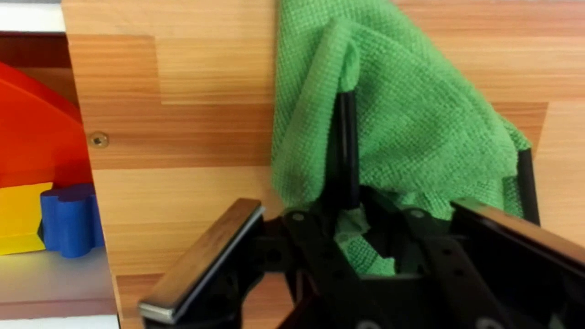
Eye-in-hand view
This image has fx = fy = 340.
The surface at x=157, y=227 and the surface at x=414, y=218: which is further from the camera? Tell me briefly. That would be the surface at x=157, y=227.
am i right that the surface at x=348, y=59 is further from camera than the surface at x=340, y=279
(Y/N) Y
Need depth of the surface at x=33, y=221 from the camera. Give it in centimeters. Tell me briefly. Roughly 23.3 cm from the viewpoint.
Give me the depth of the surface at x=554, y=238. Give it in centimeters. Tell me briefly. It's about 10.4 cm away.
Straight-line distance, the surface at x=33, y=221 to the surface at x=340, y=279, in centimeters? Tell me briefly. Approximately 24.2 cm.
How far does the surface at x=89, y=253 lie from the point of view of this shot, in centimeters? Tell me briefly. 23.5 cm.
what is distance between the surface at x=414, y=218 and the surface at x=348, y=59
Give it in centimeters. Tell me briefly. About 6.8 cm.
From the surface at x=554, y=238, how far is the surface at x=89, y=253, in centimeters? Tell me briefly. Best guess: 26.2 cm.
